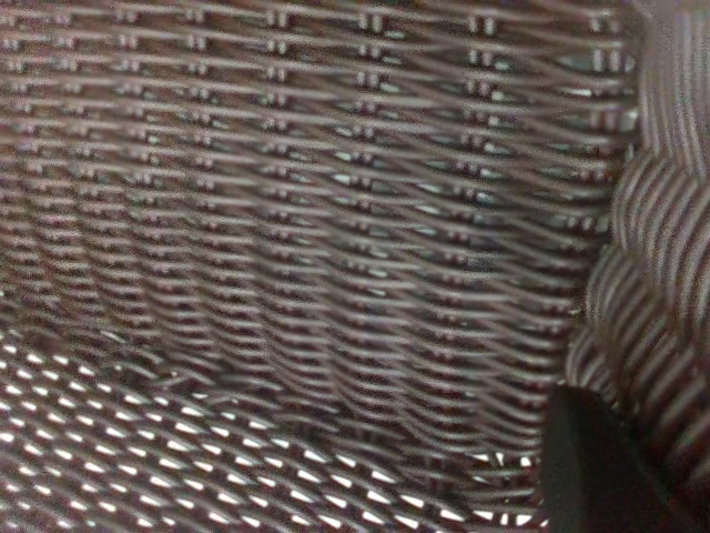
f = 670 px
The camera sees the point at (657, 513) at a depth of 3.4 inches.
The camera sees the point at (214, 40) at a depth of 6.4 inches.
The depth of the point at (442, 262) is 6.2 inches.
In this image, the depth of the point at (138, 516) is roughly 7.5 inches.
The estimated depth of the point at (135, 500) from the camera is 7.5 inches.
The 3D distance between the point at (566, 444) and the point at (138, 516) comes to 5.1 inches.
Subtracting the depth of the point at (566, 444) from that of the point at (206, 490) gives 3.2 inches.
In the real scene, the point at (442, 262) and the point at (206, 490) are separated by 3.7 inches, point to point.
